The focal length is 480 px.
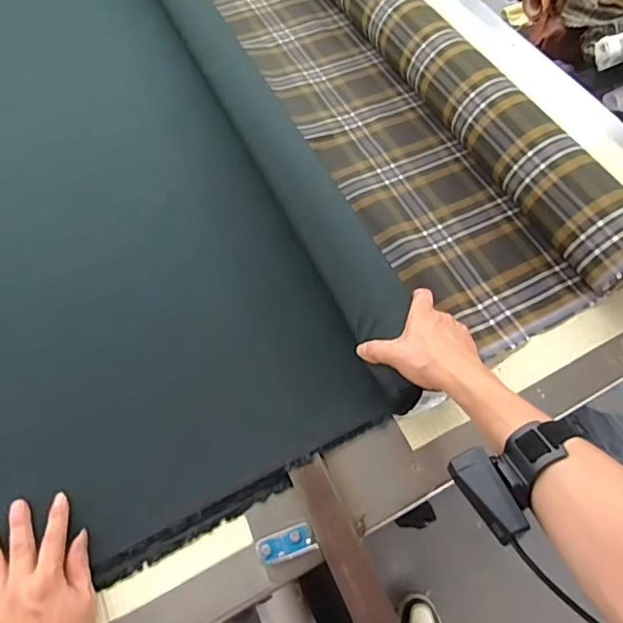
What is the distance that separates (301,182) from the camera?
63.5 cm

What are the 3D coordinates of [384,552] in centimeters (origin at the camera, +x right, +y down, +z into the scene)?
(19.5, 62.7, 133.4)

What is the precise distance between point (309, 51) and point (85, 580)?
0.908 metres

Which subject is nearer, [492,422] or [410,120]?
[492,422]

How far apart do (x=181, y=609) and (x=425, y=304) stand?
0.408 meters

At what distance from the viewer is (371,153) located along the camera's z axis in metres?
0.785

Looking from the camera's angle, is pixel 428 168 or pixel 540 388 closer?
pixel 540 388

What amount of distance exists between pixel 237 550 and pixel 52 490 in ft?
0.719

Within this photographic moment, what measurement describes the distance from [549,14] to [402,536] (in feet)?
6.965

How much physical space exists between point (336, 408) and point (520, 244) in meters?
0.376

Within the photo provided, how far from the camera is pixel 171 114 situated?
2.870 feet

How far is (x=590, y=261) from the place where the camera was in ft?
2.060

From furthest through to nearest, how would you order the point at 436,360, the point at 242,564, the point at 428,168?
the point at 428,168
the point at 242,564
the point at 436,360

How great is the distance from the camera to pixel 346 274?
599mm

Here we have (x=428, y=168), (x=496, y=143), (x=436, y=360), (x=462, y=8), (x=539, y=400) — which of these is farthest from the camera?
(x=462, y=8)

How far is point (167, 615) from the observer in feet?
1.696

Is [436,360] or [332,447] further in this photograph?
[332,447]

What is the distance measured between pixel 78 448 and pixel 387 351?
380mm

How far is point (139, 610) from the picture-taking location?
514 millimetres

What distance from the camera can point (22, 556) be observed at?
50.5 centimetres

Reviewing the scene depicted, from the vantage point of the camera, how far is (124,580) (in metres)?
0.517

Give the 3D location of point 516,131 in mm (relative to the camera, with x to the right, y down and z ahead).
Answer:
(305, -269, 679)

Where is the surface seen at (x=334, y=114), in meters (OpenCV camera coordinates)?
(0.042, -0.354, 0.821)
